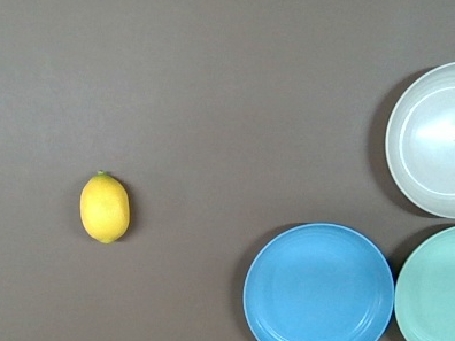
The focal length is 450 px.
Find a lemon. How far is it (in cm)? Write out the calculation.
Position in the image: (105, 201)
Endpoints: (105, 172), (105, 242)
Size in pixels = 242 - 172 = 70 px
True size ~ 8.9 cm
Distance = focal length * true size / size in pixels = 450 * 8.9 / 70 = 57.2 cm
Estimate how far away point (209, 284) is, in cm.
61.4
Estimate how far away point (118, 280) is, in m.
0.619
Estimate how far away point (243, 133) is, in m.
0.591
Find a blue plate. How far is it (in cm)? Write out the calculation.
Position in the image: (319, 285)
Endpoints: (250, 269), (389, 319)
Size in pixels = sqrt((389 - 250)**2 + (319 - 269)**2) = 148 px
True size ~ 19.7 cm
Distance = focal length * true size / size in pixels = 450 * 19.7 / 148 = 59.9 cm
